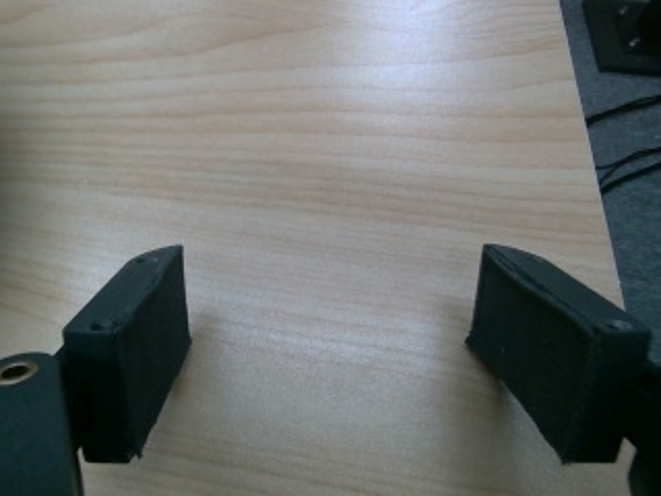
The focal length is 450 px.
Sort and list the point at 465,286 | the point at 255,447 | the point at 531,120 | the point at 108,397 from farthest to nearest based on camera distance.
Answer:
the point at 531,120 → the point at 465,286 → the point at 255,447 → the point at 108,397

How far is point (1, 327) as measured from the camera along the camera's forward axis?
10.5cm

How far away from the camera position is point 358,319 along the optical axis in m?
0.111

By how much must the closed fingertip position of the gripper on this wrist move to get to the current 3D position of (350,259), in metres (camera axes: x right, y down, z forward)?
(0.005, -0.003, 0.006)

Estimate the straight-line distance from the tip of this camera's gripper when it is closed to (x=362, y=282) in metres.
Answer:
0.009

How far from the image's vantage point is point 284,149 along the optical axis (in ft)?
0.450

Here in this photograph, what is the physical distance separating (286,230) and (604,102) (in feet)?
4.236

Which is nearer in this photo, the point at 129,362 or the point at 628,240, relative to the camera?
the point at 129,362

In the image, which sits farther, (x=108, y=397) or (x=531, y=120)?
(x=531, y=120)

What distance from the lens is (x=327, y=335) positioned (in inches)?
4.27

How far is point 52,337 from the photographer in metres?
0.105

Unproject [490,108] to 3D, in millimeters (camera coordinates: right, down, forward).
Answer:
(51, -45, 149)

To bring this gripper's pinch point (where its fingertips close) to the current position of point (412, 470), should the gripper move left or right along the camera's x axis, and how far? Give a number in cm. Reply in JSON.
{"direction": "right", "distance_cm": 1.7}

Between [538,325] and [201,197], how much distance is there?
92 millimetres

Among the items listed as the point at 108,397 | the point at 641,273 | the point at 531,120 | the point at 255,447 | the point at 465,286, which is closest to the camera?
the point at 108,397

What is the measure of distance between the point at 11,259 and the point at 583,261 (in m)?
0.152

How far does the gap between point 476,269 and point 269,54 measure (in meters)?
0.103

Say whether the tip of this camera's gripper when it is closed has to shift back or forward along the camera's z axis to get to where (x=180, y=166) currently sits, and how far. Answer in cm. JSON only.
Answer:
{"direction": "forward", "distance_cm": 2.0}

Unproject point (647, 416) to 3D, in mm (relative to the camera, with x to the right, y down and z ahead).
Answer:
(43, 23, 65)

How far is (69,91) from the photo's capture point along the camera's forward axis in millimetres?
147

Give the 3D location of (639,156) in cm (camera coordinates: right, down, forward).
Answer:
(70.1, -21.0, 107.6)

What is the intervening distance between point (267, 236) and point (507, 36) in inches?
4.68

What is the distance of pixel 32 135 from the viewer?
136 mm

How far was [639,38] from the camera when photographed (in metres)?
1.235

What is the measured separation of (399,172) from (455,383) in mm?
61

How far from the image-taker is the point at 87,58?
0.510ft
